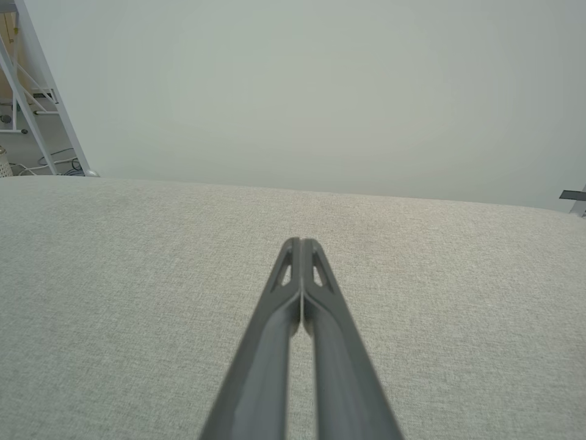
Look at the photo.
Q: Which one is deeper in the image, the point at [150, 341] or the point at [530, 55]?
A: the point at [530, 55]
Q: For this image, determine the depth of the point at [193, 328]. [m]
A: Around 0.246 meters.
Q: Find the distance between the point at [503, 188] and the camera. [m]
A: It's roughly 0.617 meters from the lens.
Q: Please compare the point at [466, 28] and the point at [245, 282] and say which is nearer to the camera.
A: The point at [245, 282], it seems.
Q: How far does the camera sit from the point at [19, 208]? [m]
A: The camera is 0.414 meters from the point at [19, 208].
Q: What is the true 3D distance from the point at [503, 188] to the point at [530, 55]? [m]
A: It's about 0.253 meters.
